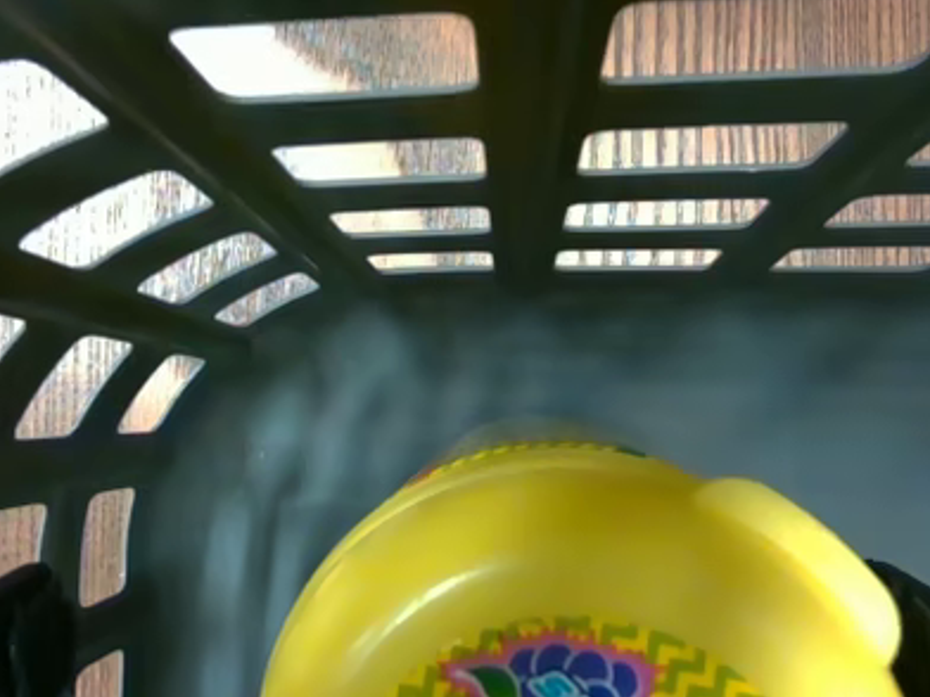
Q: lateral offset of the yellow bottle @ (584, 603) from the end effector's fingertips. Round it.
right 1 cm
